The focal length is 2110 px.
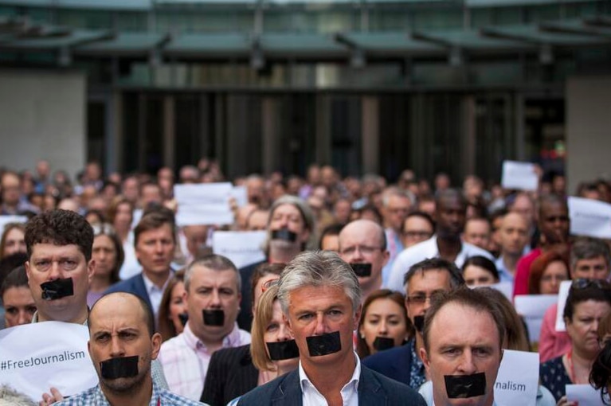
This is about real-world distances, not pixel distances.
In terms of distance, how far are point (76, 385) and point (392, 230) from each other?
12.5 metres

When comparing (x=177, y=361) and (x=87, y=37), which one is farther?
(x=87, y=37)

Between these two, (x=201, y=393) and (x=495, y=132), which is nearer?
(x=201, y=393)

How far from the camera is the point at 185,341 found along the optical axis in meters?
13.2

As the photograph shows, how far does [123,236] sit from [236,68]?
29946 millimetres

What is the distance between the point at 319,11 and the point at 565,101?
6.19 m

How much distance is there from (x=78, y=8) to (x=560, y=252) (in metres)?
33.3

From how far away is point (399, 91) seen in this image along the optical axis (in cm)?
5244

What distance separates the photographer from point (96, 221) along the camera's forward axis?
20794 mm

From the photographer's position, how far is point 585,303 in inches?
495

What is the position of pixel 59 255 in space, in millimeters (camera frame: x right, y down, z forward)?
(-1246, 268, 10706)

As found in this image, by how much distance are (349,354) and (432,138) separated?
146ft

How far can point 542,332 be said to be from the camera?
47.7ft

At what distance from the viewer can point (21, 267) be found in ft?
41.4

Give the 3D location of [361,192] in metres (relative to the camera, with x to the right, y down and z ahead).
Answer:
(0.94, -0.18, 35.56)

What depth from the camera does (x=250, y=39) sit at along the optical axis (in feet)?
159

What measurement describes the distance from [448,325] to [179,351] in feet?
14.2

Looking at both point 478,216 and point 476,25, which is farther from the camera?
point 476,25

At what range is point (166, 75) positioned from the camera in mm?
51892

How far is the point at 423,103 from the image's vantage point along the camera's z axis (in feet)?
173

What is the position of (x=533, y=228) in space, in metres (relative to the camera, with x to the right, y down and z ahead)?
(2.81, 0.32, 26.08)

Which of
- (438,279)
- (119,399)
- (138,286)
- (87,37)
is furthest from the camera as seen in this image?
(87,37)

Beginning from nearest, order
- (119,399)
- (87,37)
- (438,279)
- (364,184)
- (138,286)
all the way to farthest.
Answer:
1. (119,399)
2. (438,279)
3. (138,286)
4. (364,184)
5. (87,37)
